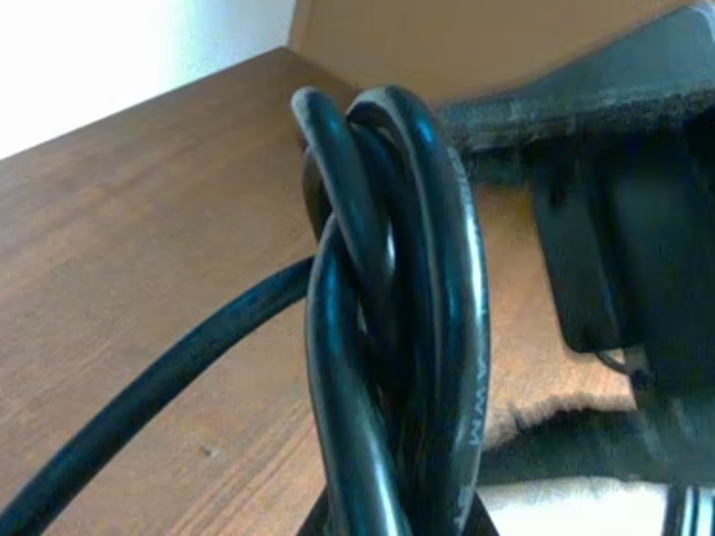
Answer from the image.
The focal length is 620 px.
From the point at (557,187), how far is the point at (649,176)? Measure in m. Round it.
0.03 m.
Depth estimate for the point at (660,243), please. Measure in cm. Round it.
14 cm.
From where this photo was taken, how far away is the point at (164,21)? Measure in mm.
744 mm.
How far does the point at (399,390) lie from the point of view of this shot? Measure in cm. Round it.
6 cm.
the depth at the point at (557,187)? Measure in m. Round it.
0.16 m.
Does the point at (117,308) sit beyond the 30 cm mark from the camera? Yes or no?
Yes.
